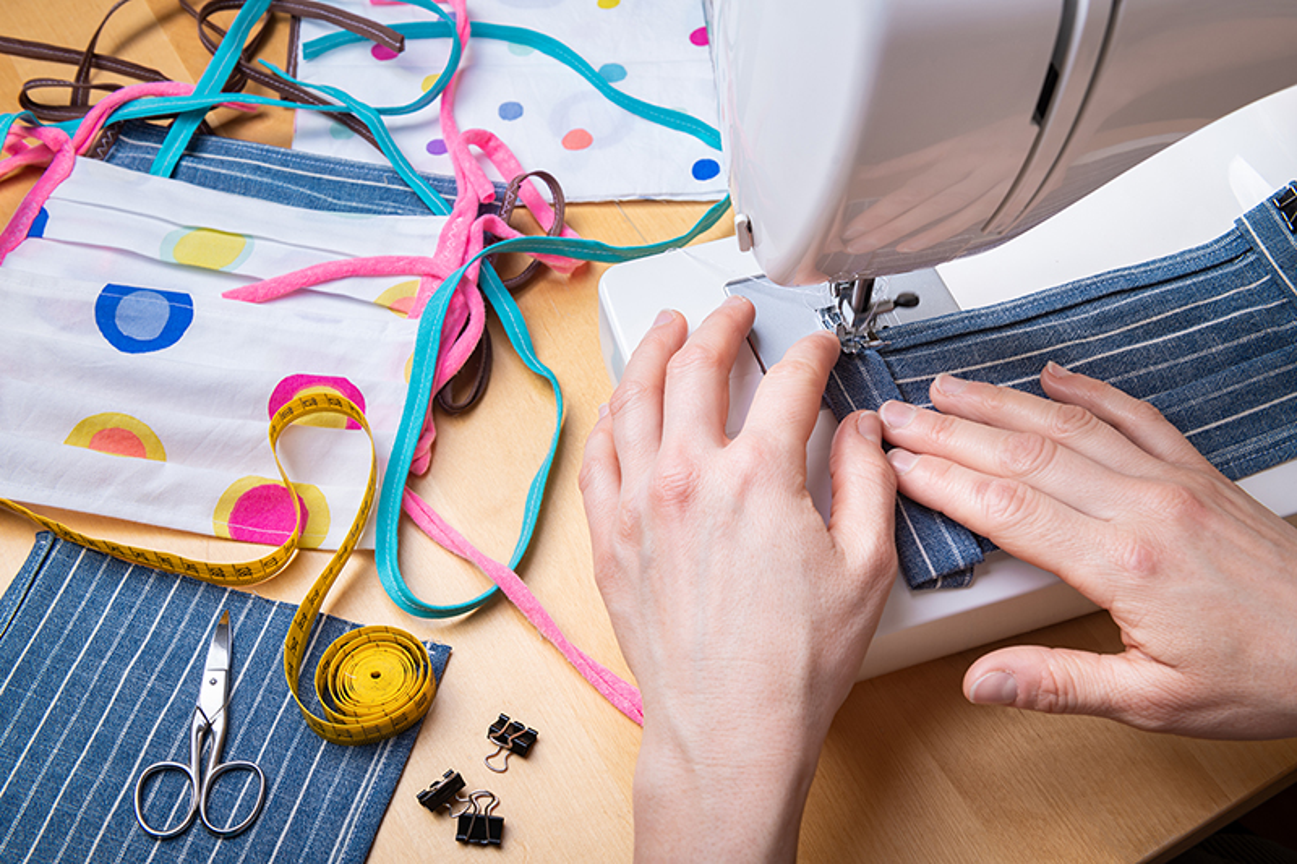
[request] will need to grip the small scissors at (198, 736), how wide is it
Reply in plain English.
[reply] The true width of the small scissors at (198, 736) is 0.046 m.
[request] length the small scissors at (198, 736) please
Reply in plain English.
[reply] Lengthwise, the small scissors at (198, 736) comes in at around 0.085 m.
